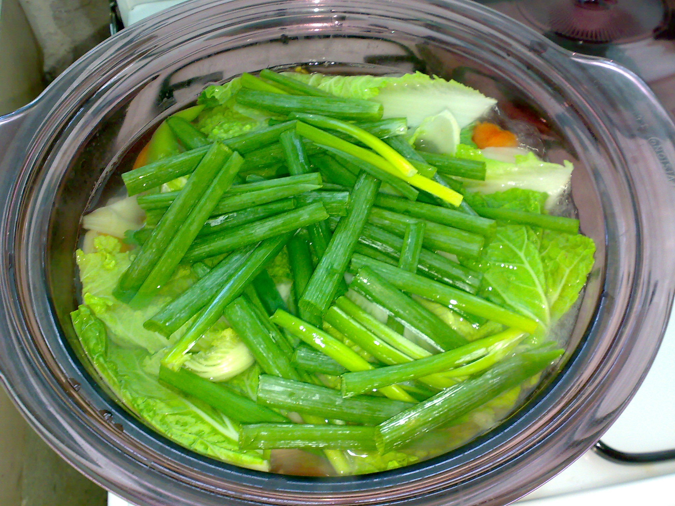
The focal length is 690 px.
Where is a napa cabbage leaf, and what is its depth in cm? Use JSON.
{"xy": [405, 94], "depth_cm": 32.5}
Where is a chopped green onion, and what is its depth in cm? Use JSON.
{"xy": [445, 294], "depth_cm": 28.1}
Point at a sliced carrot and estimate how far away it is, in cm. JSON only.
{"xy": [493, 136], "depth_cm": 32.8}
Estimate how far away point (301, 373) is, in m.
0.282
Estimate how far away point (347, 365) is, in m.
0.277
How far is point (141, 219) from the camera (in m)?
0.310
